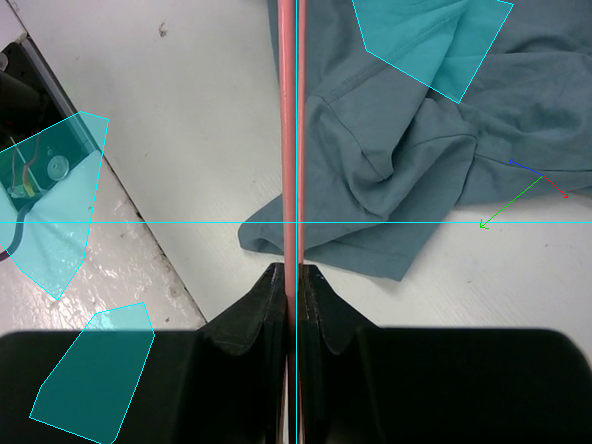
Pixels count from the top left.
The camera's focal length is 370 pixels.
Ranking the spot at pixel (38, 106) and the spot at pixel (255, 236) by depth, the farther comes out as the spot at pixel (38, 106).
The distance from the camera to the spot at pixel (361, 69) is 31.8 cm.
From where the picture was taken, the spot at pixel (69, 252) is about 40.8 cm away.
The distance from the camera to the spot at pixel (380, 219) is 29.2 cm.
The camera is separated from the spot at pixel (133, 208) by 39.6 cm.
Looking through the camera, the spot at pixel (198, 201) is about 38.0 cm away.
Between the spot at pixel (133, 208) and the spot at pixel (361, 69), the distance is 27.5 cm.
